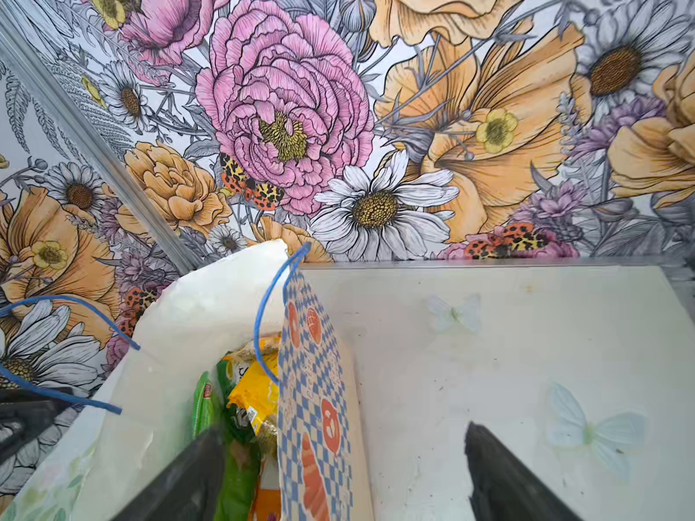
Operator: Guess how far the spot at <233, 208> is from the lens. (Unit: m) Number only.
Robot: 0.741
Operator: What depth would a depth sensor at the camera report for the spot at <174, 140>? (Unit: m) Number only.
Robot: 0.654
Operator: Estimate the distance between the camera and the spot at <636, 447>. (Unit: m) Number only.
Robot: 0.355
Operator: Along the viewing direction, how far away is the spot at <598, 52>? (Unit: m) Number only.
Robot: 0.395
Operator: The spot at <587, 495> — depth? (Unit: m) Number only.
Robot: 0.335
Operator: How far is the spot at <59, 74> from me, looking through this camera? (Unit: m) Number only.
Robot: 0.618
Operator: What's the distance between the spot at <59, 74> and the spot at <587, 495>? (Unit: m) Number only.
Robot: 1.115
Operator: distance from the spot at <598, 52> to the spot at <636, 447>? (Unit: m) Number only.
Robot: 0.471
